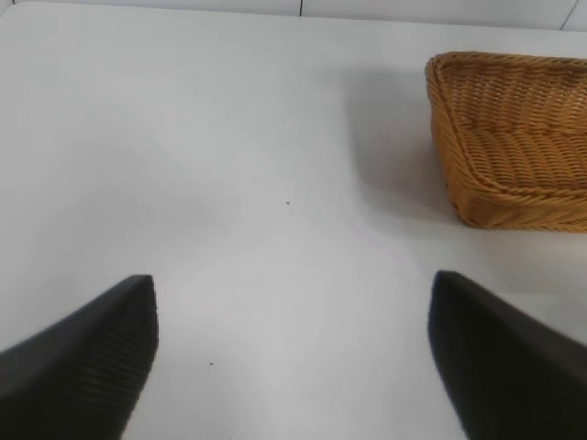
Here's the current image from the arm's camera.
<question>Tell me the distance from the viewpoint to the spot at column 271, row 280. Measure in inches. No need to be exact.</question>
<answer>16 inches.</answer>
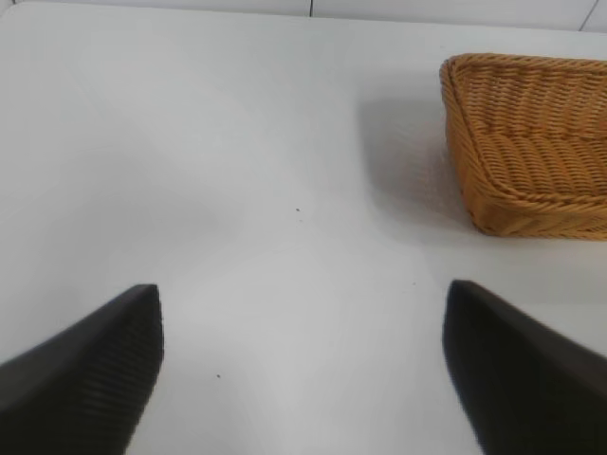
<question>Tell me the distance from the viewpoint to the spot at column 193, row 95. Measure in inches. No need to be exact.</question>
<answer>22 inches.</answer>
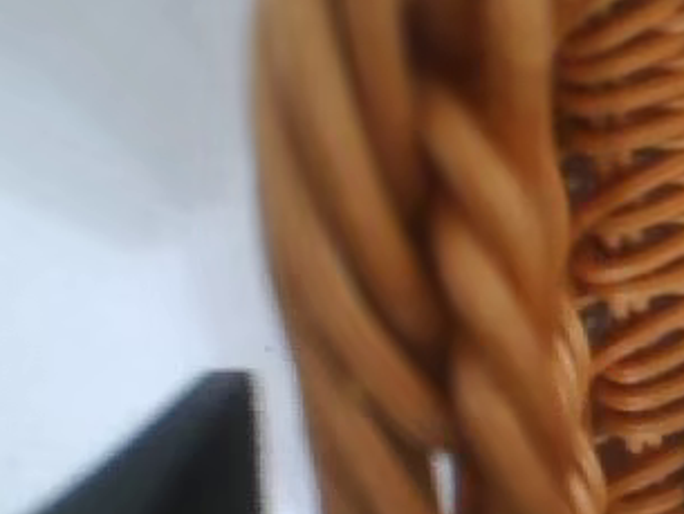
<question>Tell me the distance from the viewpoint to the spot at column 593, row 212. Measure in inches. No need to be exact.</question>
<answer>6 inches.</answer>
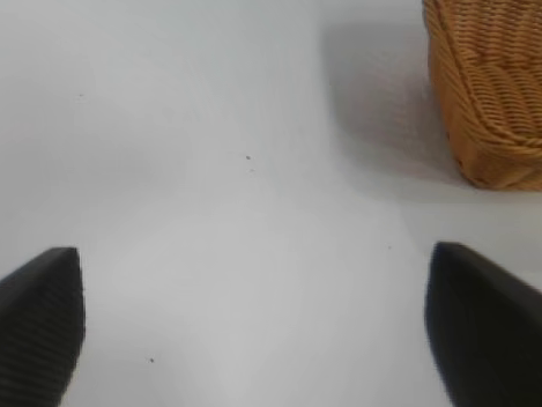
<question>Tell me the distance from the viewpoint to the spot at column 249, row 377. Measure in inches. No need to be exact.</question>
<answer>14 inches.</answer>
